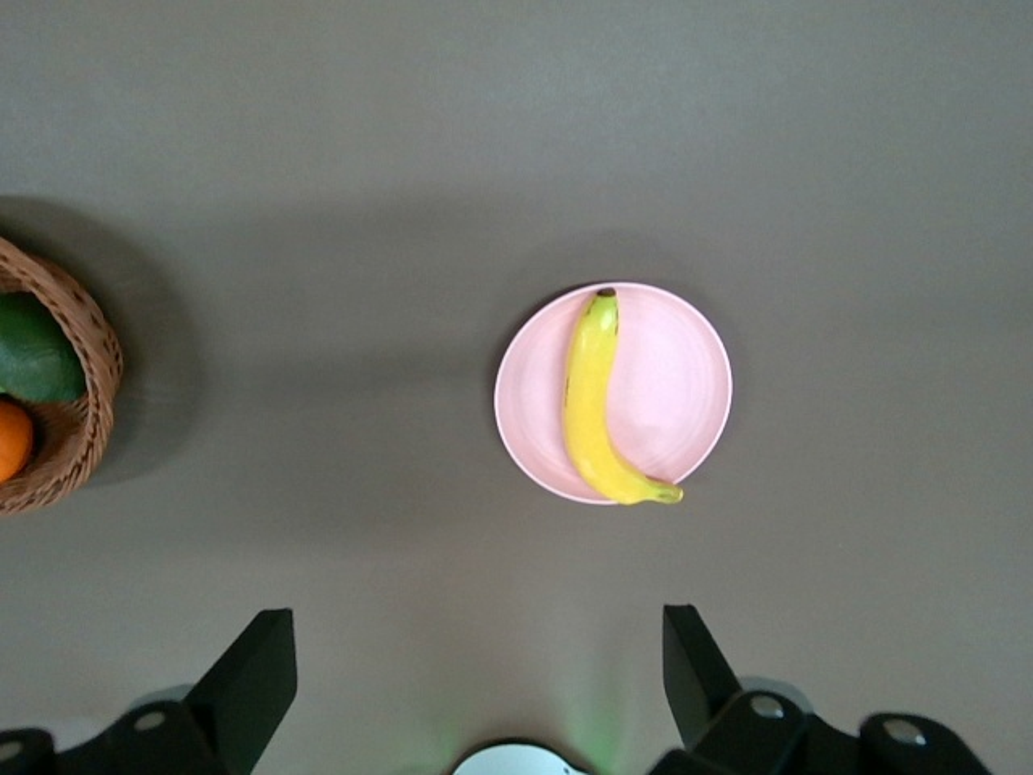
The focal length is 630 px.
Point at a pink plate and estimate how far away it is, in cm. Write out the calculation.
Position in the image: (669, 404)
Endpoints: (498, 428), (725, 352)
Apparent size = sqrt((725 - 498)^2 + (428 - 352)^2) = 239 px
Actual size ≈ 19.7 cm
Depth = focal length * actual size / apparent size = 630 * 19.7 / 239 = 51.9 cm
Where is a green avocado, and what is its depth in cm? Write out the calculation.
Position in the image: (41, 370)
Endpoints: (42, 305), (42, 401)
Apparent size = 401 - 305 = 96 px
Actual size ≈ 7.0 cm
Depth = focal length * actual size / apparent size = 630 * 7.0 / 96 = 45.9 cm
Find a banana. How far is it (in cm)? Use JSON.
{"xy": [593, 452], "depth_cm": 52.0}
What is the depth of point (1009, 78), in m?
0.453
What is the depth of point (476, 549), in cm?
59.7
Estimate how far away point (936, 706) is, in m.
0.679
